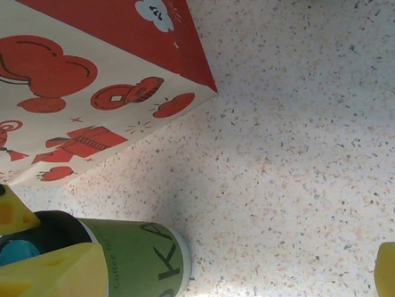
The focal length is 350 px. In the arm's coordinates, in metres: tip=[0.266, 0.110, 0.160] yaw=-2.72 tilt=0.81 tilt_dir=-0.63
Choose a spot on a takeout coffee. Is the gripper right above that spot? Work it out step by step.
Takeout coffee: at (140, 269)
Where the gripper would land: (348, 229)
Error right in the picture ≈ -0.114 m
Error up in the picture ≈ -0.022 m
Picture right, in the arm's axes = (cos(yaw), sin(yaw)) = (cos(-2.72), sin(-2.72)) = (-0.912, -0.409)
Picture up, in the arm's axes = (-sin(yaw), cos(yaw)) = (0.409, -0.912)
Move = error right × picture right + error up × picture up = -0.114 × (-0.912, -0.409) + (-0.022) × (0.409, -0.912) = (0.095, 0.067) m
New position = tip + move = (0.266, 0.110) + (0.095, 0.067) = (0.361, 0.177) m
Length of the move = √(0.095² + 0.067²) = 0.116 m
Lined up (within 0.02 m)? 0.116 ≥ 0.02, so no
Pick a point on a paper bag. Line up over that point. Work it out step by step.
Paper bag: at (55, 63)
Where the gripper would land: (348, 229)
Error right in the picture ≈ -0.123 m
Error up in the picture ≈ 0.091 m
Picture right, in the arm's axes = (cos(yaw), sin(yaw)) = (cos(-2.72), sin(-2.72)) = (-0.912, -0.409)
Picture up, in the arm's axes = (-sin(yaw), cos(yaw)) = (0.409, -0.912)
Move = error right × picture right + error up × picture up = -0.123 × (-0.912, -0.409) + 0.091 × (0.409, -0.912) = (0.149, -0.033) m
New position = tip + move = (0.266, 0.110) + (0.149, -0.033) = (0.415, 0.077) m
Length of the move = √(0.149² + (-0.033)²) = 0.153 m
Lined up before the move (within 0.02 m)? 0.153 ≥ 0.02, so no
